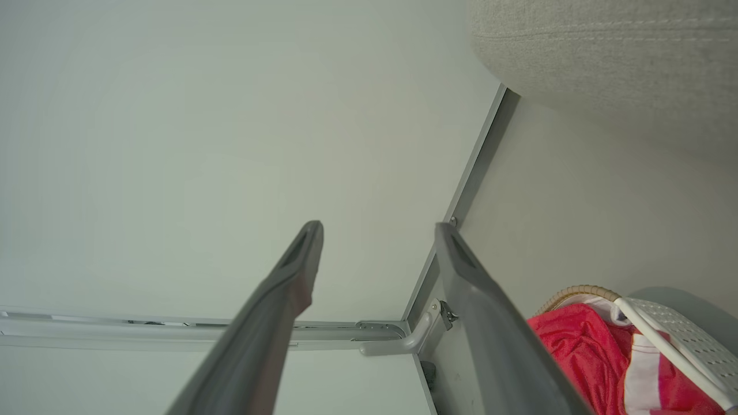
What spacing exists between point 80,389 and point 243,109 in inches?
28.37

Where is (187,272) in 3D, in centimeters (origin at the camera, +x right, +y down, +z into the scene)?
(-47.0, 17.2, 72.5)

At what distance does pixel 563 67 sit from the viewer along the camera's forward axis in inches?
8.46

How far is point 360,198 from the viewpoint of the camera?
2.345 ft

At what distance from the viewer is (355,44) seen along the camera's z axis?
1.795ft

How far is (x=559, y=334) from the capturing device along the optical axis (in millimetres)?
357

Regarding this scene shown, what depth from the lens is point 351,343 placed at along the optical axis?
2.724 ft

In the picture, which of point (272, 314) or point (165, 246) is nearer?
point (272, 314)

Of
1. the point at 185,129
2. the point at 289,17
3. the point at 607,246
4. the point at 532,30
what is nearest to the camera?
the point at 532,30

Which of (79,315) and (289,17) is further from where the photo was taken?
(79,315)

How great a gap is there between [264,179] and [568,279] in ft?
2.112

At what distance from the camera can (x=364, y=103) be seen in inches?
23.77

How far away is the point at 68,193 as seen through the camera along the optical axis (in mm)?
569

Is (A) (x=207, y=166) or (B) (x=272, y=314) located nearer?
(B) (x=272, y=314)

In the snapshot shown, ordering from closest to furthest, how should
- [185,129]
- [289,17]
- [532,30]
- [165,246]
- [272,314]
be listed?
[272,314], [532,30], [289,17], [185,129], [165,246]

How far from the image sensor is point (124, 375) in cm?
63.5

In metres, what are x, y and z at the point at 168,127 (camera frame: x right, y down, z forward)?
(-0.398, -0.156, 0.551)

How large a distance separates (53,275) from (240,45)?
72.0 centimetres

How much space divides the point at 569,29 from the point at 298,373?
2.725ft

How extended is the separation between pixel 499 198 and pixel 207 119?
2.225 feet

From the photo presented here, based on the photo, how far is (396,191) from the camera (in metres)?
0.722

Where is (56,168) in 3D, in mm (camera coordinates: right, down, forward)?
(-633, -78, 541)

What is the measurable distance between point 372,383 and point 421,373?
15.3 cm
